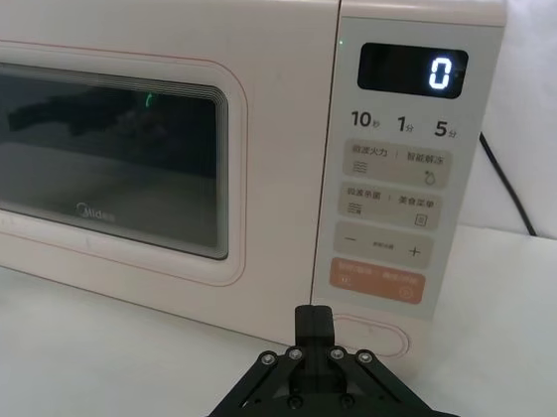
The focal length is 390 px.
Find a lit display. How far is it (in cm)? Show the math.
Location: (413, 70)
Endpoints: (358, 65), (464, 75)
Size in the image = √((464 - 358)² + (75 - 65)²) = 106 px
True size ≈ 5.3 cm
Depth = focal length × true size / size in the image = 390 × 5.3 / 106 = 19.5 cm
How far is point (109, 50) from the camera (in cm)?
24.4
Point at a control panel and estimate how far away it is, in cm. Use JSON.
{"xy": [398, 169], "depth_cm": 21.9}
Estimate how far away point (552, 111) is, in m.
0.45
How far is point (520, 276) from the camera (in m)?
0.42
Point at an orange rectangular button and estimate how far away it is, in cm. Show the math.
Location: (377, 282)
Endpoints: (330, 271), (423, 290)
Size in the image = √((423 - 330)² + (290 - 271)²) = 95 px
True size ≈ 5.9 cm
Depth = focal length × true size / size in the image = 390 × 5.9 / 95 = 24.2 cm
